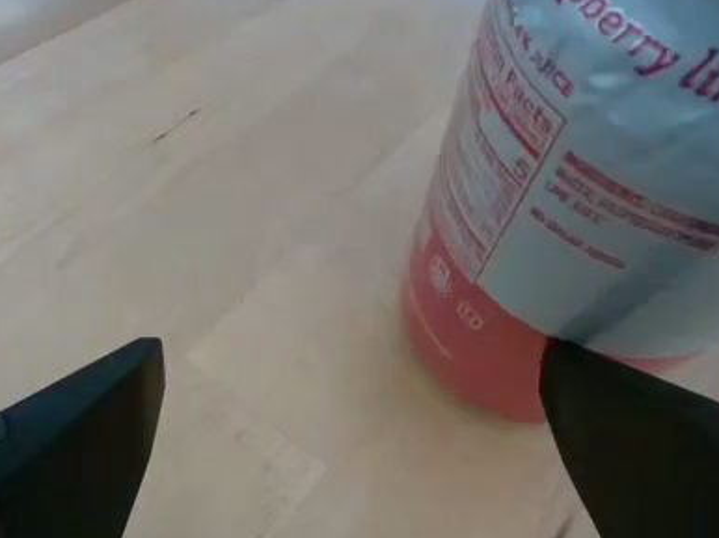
Is the separation between the can at x=656, y=188 and the tool tip below 2 centimetres? No.
